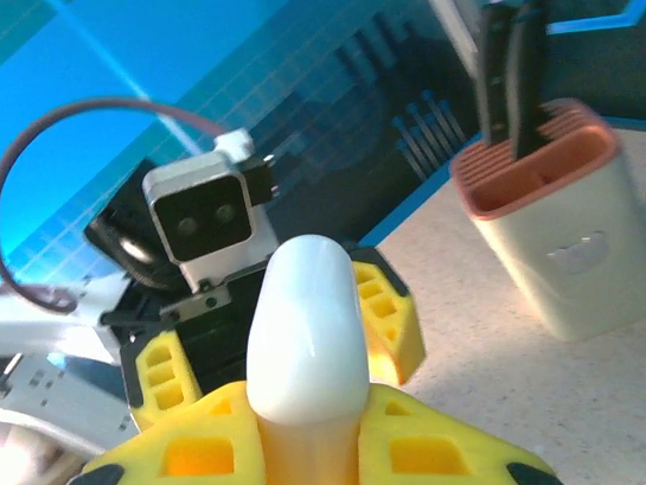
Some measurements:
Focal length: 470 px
How far back from the surface at (477, 435) is the surface at (17, 413) along the optical axis (m)? It's 0.363 meters deeper.
Say how much deeper the surface at (161, 142) sits than the surface at (577, 135). I need it in m. About 0.322 meters further away.
How far from the surface at (351, 316) is the surface at (17, 413) (m)? About 0.485 meters apart.
how about the surface at (351, 316), is it farther than 0.05 meters from the camera yes
